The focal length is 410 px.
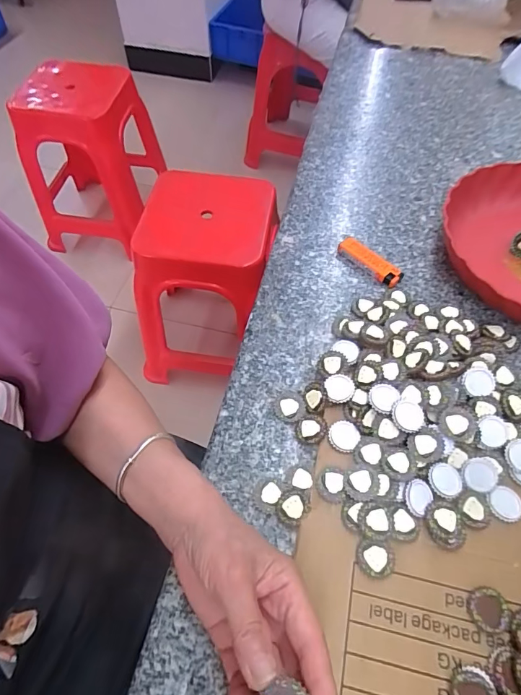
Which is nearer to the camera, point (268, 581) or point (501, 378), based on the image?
point (268, 581)

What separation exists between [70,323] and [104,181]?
3.680 feet

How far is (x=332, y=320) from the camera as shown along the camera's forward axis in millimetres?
439

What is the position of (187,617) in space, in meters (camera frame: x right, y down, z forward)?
(-0.053, 0.196, 0.299)

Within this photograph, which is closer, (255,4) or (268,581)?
(268,581)

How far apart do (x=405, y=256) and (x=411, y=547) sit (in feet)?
1.045

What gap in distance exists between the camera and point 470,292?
45.7 centimetres

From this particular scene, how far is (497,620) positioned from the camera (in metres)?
0.291

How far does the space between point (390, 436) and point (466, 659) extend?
157mm

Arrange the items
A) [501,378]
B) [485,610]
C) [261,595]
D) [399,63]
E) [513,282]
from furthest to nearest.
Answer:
[399,63], [513,282], [501,378], [485,610], [261,595]

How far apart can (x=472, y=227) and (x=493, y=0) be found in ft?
1.833

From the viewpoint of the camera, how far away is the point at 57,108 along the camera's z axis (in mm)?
1157

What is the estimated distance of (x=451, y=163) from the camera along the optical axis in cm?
58.3

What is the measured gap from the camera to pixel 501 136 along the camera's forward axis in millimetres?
614

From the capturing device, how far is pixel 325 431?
14.27 inches

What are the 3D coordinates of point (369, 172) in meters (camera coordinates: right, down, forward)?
(0.151, -0.243, 0.573)

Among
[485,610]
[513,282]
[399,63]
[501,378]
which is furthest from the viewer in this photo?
[399,63]

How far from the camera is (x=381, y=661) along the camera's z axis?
0.282 meters

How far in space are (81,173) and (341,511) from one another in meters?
1.728

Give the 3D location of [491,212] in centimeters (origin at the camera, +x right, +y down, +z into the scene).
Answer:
(28.6, -16.8, 51.2)

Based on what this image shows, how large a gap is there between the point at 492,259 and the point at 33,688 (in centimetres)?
61.0

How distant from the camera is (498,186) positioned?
50.9cm

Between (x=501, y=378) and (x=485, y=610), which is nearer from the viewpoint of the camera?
(x=485, y=610)
